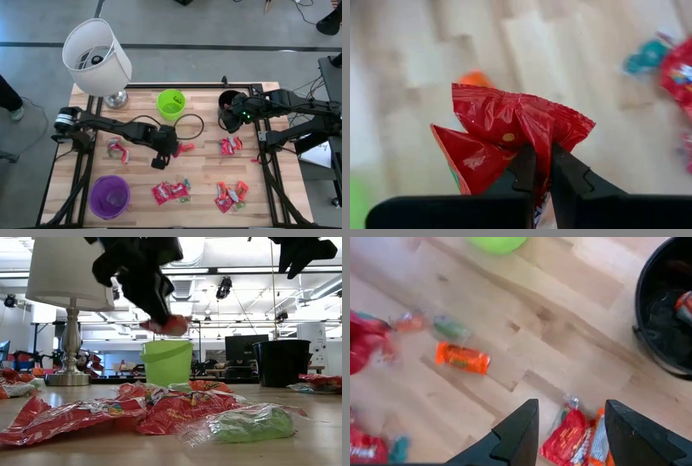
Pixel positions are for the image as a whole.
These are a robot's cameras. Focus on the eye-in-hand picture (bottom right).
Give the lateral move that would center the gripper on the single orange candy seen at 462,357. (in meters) I'd say 0.145 meters to the left.
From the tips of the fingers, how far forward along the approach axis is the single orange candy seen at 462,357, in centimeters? 24.3 centimeters along the approach axis.
